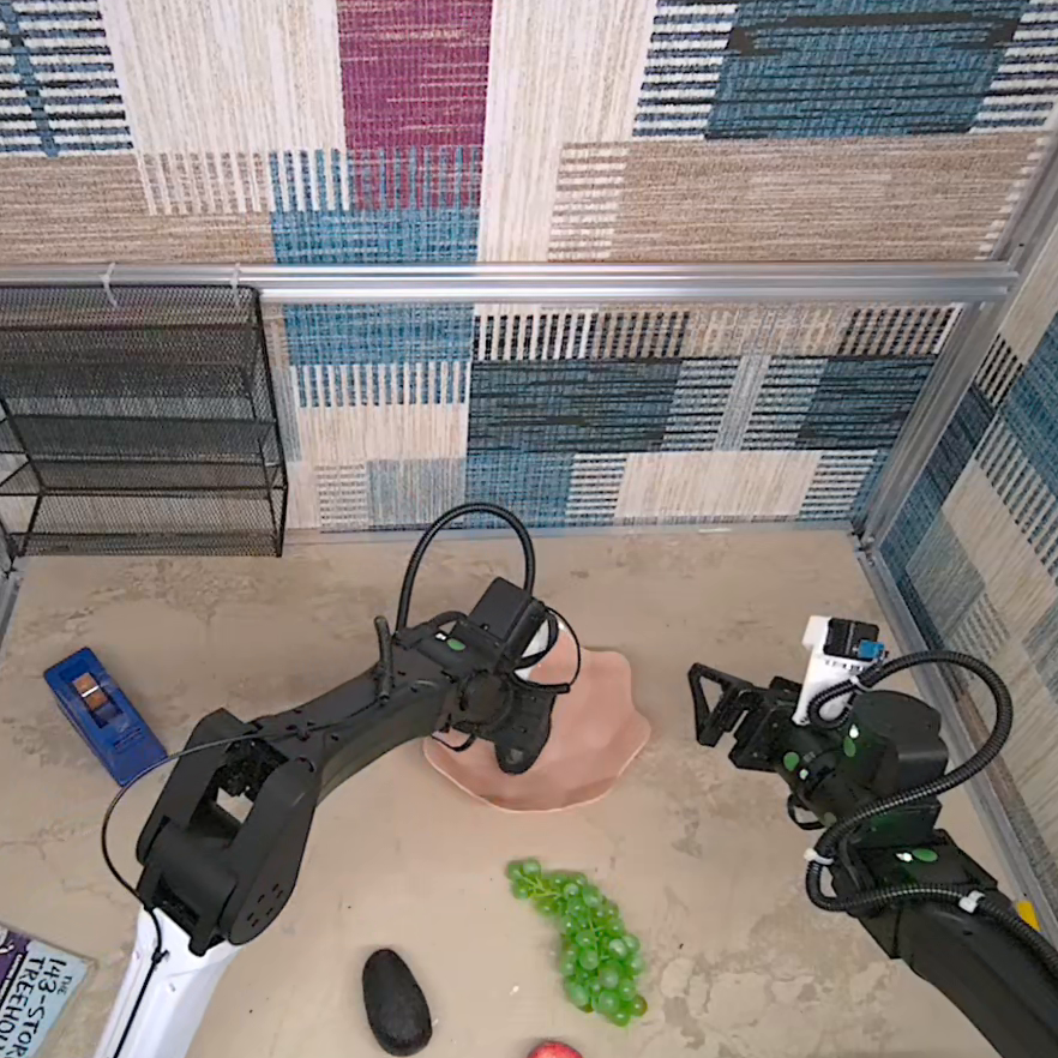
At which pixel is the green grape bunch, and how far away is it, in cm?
(603, 966), 83.1 cm
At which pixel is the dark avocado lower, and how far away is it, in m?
(397, 1011), 0.797 m
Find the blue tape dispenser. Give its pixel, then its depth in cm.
(82, 686), 99.5 cm
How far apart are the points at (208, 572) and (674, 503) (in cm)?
64.3
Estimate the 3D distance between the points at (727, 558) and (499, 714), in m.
0.517
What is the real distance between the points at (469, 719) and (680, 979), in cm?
32.4
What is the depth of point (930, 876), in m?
0.610
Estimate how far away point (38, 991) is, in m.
0.839
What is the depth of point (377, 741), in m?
0.656
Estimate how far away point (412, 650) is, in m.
0.725
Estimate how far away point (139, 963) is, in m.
0.608
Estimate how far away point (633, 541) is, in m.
1.236
